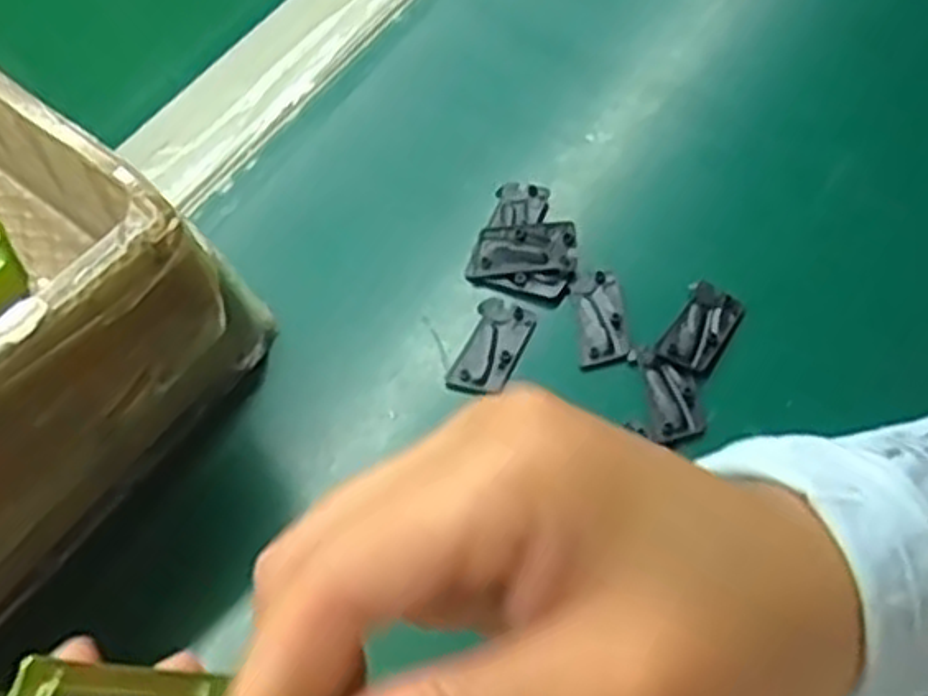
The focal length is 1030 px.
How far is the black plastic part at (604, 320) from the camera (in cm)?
33.3
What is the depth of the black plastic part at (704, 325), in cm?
33.0
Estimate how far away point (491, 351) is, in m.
0.325
